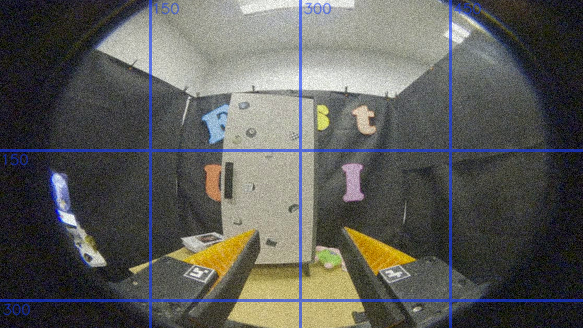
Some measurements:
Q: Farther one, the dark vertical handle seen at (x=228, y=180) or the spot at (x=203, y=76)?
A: spot at (x=203, y=76)
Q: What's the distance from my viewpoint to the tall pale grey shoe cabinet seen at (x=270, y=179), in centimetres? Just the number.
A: 68
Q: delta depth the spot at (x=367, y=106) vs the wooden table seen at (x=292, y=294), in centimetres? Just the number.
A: 79
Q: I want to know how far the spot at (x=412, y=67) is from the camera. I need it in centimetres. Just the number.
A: 181
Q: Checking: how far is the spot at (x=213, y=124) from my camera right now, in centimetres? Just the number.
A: 129
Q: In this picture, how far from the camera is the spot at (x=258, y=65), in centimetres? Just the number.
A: 205
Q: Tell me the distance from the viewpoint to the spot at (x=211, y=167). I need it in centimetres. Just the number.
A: 120
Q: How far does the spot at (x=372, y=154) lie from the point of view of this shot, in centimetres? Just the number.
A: 120
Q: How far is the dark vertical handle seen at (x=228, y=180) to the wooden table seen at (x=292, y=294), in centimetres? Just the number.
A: 60
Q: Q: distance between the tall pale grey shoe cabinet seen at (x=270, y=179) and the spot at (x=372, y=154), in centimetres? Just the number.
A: 88
